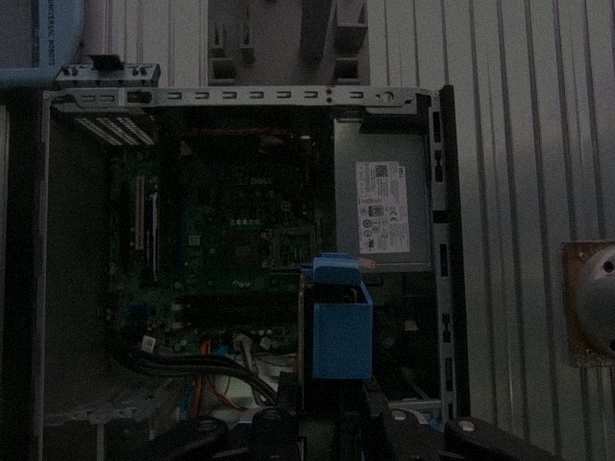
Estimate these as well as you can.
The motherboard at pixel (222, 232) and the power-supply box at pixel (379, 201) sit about 21 cm from each other.
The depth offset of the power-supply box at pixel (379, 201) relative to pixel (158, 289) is -12 cm.
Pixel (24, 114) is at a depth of 30 cm.
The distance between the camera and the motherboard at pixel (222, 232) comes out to 45 cm.
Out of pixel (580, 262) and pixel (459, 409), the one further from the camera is pixel (580, 262).
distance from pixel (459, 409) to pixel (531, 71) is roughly 45 cm
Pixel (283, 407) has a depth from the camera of 12 cm.
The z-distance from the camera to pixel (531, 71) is 50 cm.
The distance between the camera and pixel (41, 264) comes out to 29 cm.
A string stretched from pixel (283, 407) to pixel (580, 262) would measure 50 cm.
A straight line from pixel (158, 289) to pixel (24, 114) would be 22 cm long.
